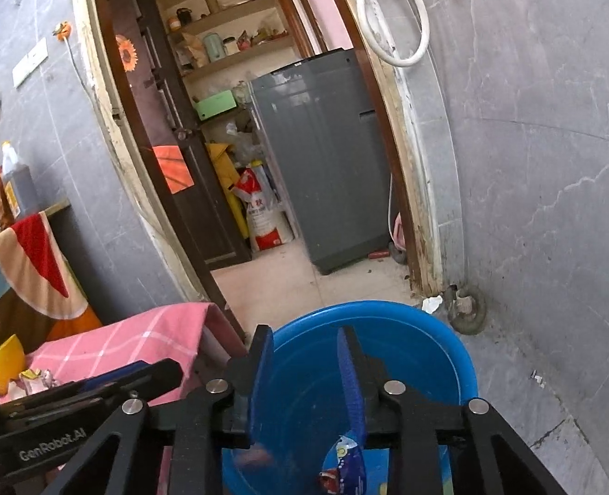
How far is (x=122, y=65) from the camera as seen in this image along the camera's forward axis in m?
0.587

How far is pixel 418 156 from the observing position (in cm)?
68.5

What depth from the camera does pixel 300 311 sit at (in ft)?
3.554

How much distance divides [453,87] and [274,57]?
1.560 meters

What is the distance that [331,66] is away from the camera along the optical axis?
90.6 cm

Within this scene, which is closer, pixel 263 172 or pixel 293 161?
pixel 293 161

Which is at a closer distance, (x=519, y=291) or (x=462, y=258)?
(x=519, y=291)

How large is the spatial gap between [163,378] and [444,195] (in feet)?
2.609

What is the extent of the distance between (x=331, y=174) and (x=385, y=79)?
48.3 cm

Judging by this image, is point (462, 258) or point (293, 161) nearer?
point (462, 258)

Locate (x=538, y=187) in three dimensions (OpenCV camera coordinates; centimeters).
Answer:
(45.2, -12.1, 39.8)

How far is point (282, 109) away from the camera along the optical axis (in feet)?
3.077

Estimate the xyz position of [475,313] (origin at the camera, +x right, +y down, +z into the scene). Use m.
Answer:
(0.526, 0.196, 0.735)

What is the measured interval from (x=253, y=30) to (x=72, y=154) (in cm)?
162.5

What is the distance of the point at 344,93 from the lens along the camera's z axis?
951 mm

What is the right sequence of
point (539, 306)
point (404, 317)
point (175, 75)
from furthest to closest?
point (175, 75), point (539, 306), point (404, 317)

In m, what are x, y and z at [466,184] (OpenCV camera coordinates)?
(0.441, -0.177, 0.670)

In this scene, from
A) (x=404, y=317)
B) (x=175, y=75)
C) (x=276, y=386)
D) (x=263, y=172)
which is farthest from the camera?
(x=263, y=172)

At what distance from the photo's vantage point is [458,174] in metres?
0.695

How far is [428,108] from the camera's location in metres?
0.626

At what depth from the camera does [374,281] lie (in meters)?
1.090

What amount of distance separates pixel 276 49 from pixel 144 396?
211.8 cm

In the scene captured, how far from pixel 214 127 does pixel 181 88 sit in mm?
345
